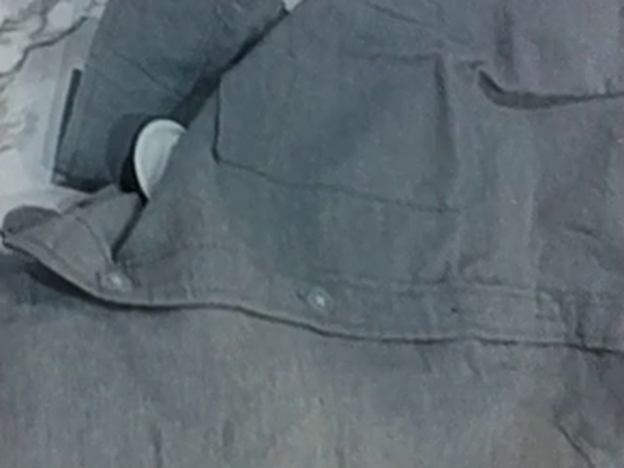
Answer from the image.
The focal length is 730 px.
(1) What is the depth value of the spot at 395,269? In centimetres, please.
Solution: About 33.0 centimetres.
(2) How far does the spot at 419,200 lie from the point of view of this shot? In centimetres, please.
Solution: About 35.3 centimetres.
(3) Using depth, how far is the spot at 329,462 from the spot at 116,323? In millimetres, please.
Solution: About 93 millimetres.
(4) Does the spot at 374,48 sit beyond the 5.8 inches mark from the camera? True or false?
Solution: True.
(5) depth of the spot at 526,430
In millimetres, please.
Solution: About 351 millimetres.
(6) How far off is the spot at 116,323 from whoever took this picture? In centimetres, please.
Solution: About 24.3 centimetres.
